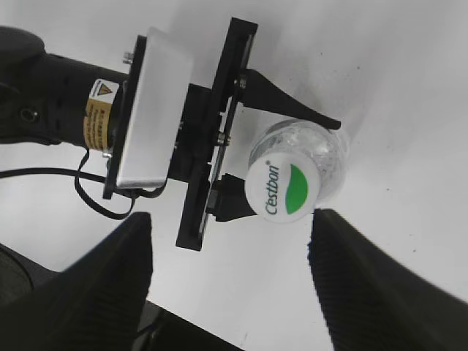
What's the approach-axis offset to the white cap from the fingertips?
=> 2.9 centimetres or so.
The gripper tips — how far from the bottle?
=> Approximately 4.3 centimetres.
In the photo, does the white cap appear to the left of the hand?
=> No
